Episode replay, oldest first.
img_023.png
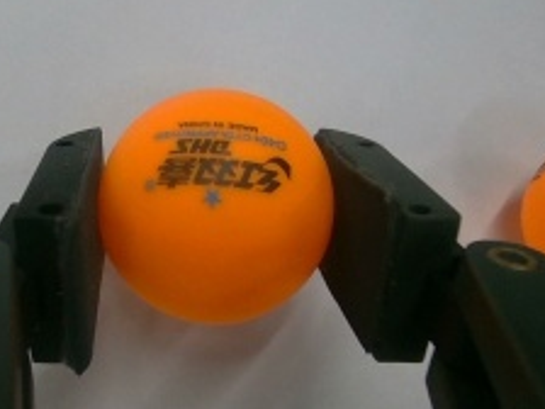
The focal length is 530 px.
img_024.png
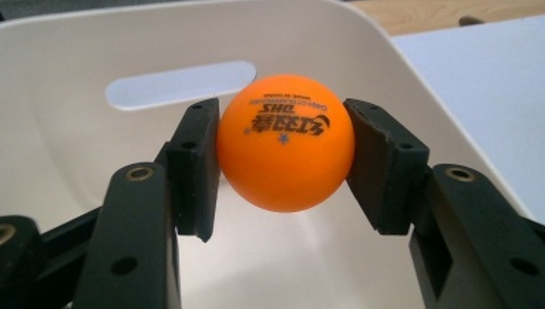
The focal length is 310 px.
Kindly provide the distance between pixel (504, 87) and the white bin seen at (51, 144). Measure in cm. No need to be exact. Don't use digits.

forty-five centimetres

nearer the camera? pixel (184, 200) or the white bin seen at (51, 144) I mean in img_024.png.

pixel (184, 200)

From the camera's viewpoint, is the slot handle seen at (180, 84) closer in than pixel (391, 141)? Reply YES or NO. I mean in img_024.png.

NO

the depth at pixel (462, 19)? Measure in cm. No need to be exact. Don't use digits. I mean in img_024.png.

forty-seven centimetres

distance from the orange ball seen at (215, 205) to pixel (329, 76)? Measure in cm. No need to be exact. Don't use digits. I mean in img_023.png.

eight centimetres

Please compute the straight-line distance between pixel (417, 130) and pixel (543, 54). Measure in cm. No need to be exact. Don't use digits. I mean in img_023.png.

five centimetres

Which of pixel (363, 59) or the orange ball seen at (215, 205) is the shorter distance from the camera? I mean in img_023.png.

the orange ball seen at (215, 205)

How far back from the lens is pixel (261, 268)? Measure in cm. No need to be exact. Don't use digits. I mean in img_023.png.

seven centimetres

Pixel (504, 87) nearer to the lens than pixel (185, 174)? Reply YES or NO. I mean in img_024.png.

NO

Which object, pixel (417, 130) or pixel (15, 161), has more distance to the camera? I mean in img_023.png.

pixel (417, 130)

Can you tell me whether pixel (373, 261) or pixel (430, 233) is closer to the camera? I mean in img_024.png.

pixel (430, 233)

